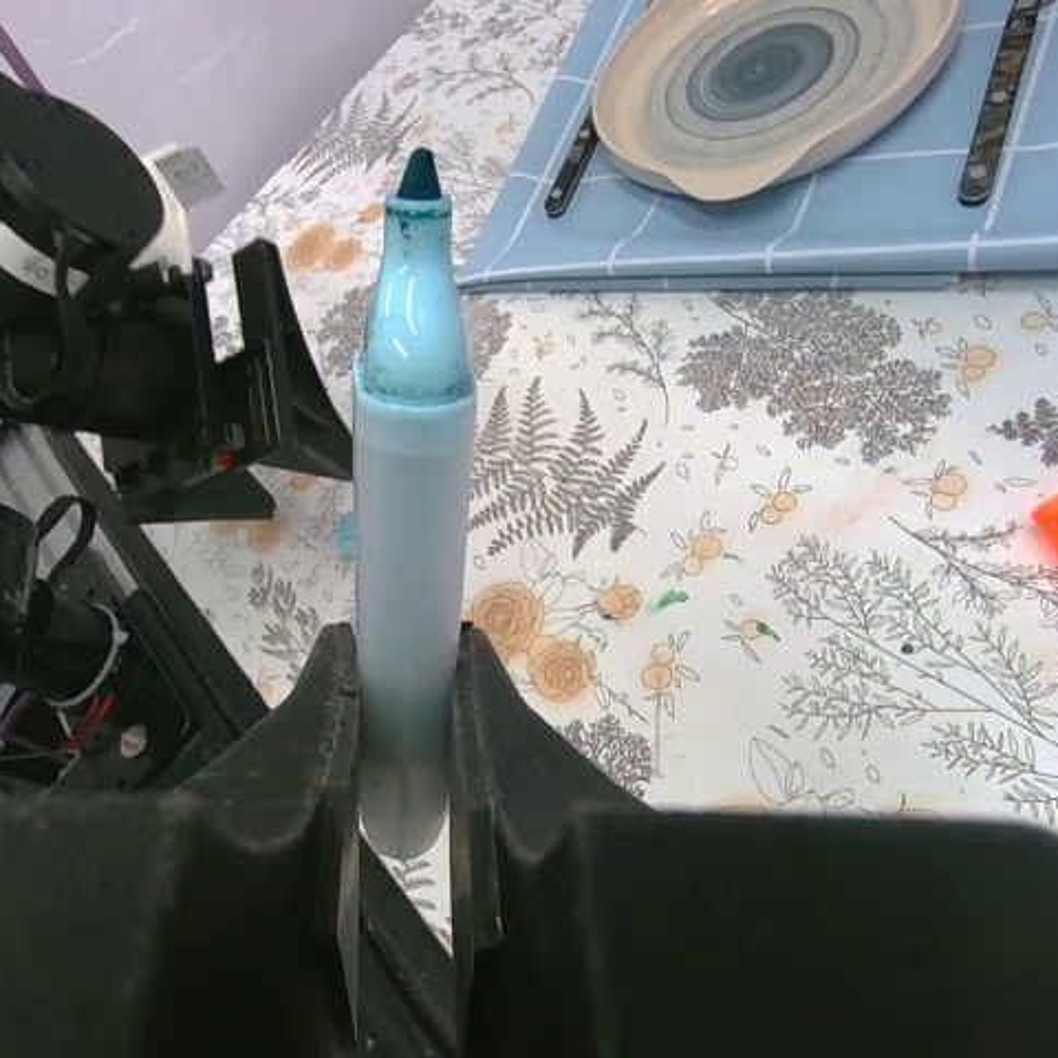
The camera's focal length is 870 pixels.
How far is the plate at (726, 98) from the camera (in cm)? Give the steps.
Actual size ≈ 17.5 cm
Edge pixels: (596, 100), (913, 100)
Size in pixels = 913 - 596 = 317 px
Distance from the camera = focal length * actual size / size in pixels = 870 * 17.5 / 317 = 48.0 cm
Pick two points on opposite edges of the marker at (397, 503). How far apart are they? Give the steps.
Actual size ≈ 1.4 cm
Edge pixels: (355, 503), (468, 503)
Size in pixels = 468 - 355 = 113 px
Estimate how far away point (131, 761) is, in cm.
47.9
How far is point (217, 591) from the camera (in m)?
0.514
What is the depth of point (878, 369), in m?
0.369
